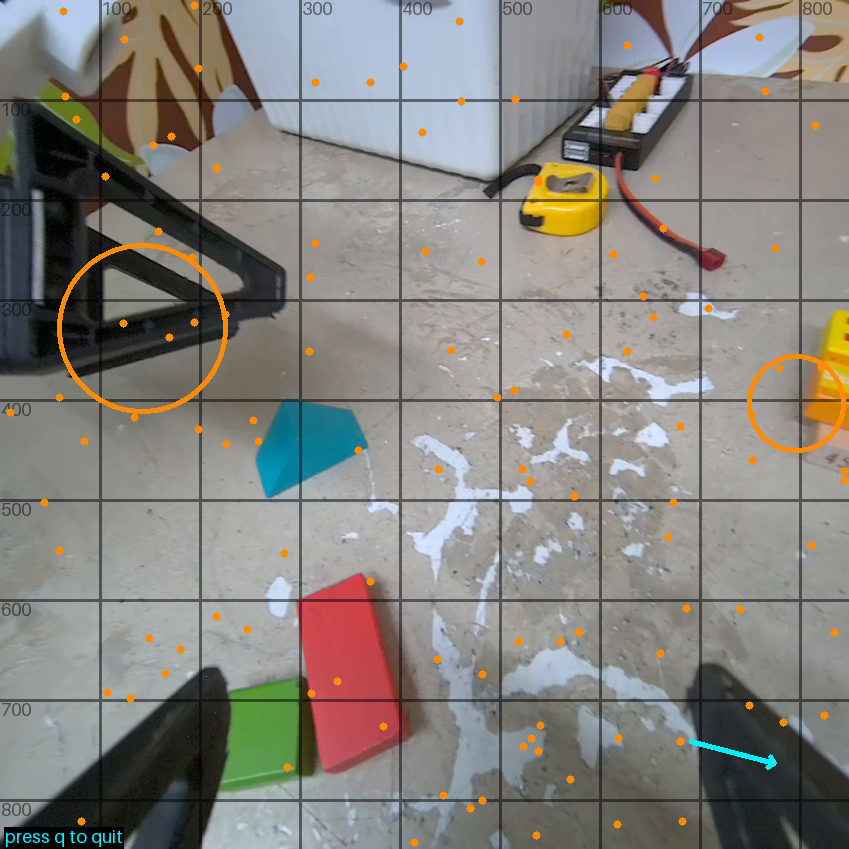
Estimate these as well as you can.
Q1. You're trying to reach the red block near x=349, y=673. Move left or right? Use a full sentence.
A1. In the photo, the red block near x=349, y=673 is found to the left of the gripper.

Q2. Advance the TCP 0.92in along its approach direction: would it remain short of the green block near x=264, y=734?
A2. Yes

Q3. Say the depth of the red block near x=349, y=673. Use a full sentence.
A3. Relative to the camera, the red block near x=349, y=673 sits at a depth of 7.1in.

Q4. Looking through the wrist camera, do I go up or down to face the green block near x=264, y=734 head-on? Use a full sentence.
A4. Going by the hand-eye camera, the hand must shift toward the green block near x=264, y=734 down.

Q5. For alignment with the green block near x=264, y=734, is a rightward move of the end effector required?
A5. No

